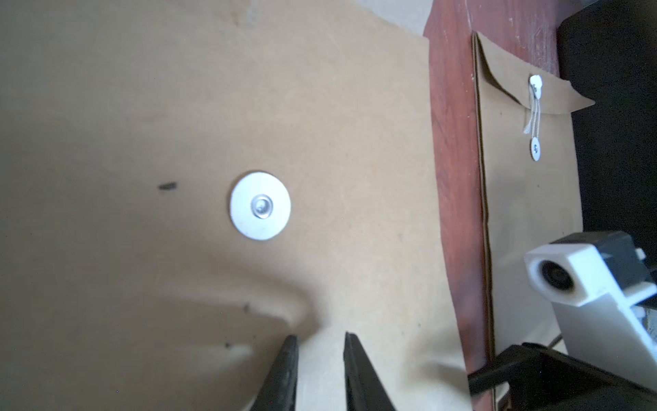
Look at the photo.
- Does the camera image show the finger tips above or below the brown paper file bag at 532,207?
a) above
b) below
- b)
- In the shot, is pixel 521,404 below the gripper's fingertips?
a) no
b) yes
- b)
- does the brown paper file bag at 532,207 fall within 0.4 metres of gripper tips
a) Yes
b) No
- a)
